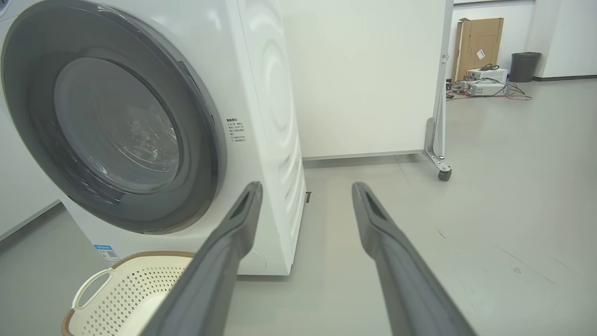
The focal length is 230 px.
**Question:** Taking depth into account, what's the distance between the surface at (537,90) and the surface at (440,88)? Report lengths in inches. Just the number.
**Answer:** 79.1

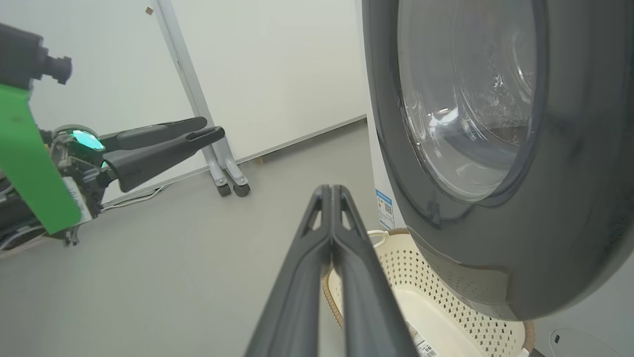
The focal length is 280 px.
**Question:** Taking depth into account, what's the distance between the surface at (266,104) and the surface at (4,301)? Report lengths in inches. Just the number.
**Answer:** 45.0

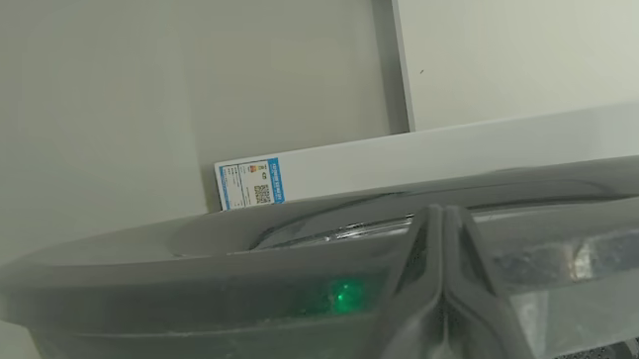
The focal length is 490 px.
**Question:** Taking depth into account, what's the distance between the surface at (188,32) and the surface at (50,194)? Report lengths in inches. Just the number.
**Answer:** 13.1

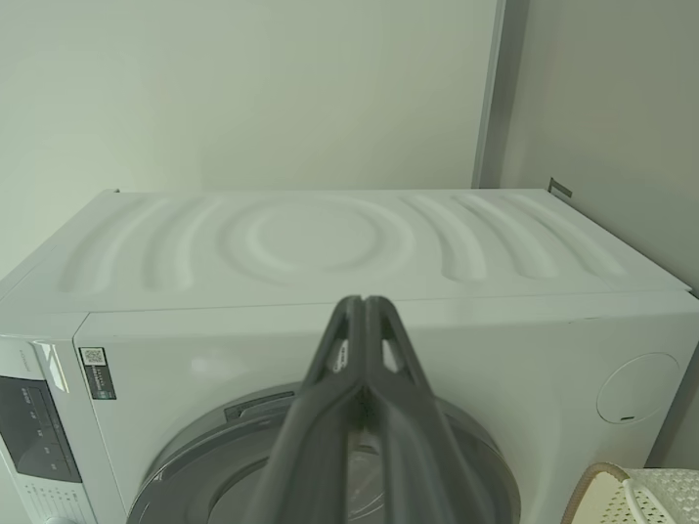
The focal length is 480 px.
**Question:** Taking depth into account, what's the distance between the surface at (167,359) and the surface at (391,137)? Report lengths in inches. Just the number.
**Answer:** 29.2

